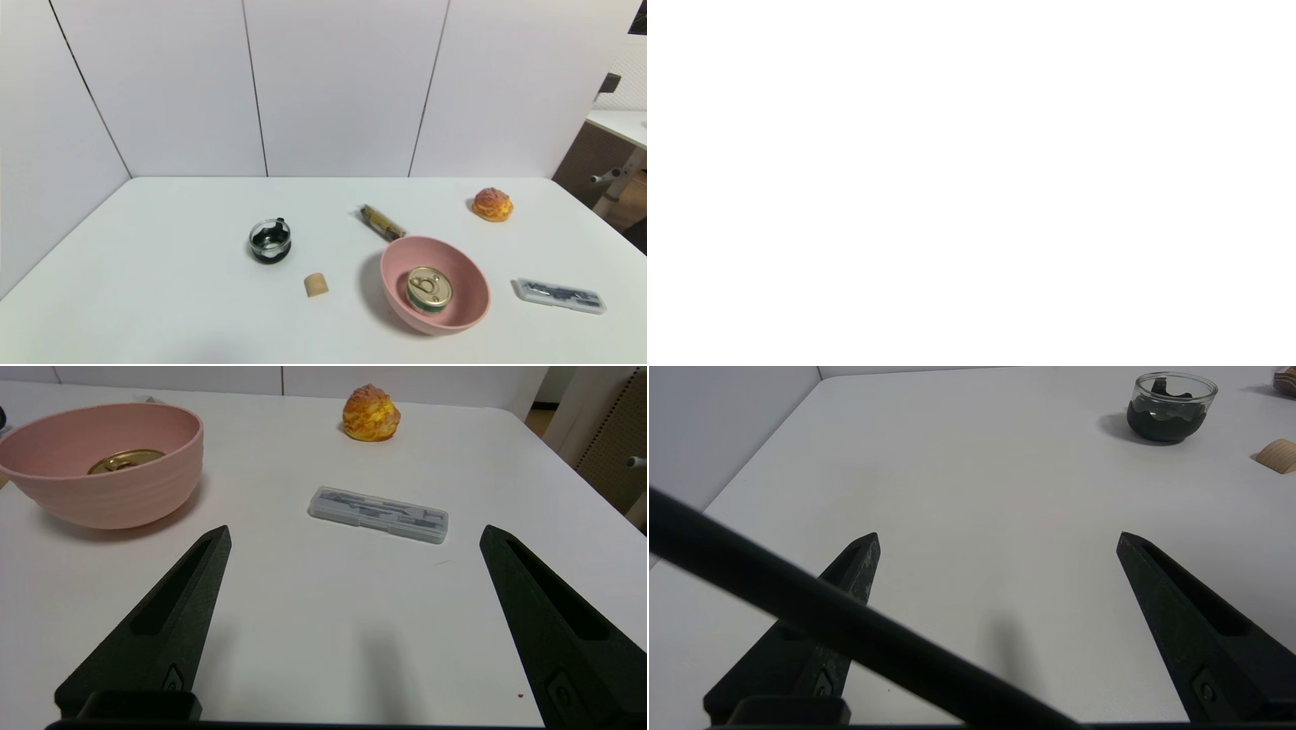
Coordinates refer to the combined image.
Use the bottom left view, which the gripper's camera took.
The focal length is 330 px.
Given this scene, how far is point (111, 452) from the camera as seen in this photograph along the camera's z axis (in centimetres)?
32.6

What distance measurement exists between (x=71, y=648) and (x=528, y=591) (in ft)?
0.820

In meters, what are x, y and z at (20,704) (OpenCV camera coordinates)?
(-0.168, 0.085, 0.179)

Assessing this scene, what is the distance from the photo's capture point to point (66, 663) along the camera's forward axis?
19.8 cm

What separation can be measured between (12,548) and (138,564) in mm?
111

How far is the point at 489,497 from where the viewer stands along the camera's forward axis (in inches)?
13.96

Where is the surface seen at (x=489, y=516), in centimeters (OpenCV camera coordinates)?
(16.3, -3.3, 32.7)

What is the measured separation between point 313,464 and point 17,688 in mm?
321

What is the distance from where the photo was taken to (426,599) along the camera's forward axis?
24.4cm

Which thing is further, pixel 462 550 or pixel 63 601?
pixel 462 550

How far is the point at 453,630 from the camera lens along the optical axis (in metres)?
0.225

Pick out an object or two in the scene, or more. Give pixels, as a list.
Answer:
- lid (126, 460)

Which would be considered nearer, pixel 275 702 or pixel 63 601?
pixel 275 702

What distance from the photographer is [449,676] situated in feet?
0.657

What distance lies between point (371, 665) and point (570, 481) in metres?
0.356

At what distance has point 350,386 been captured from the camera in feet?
1.858

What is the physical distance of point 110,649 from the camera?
69 mm

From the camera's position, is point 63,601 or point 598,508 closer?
point 63,601
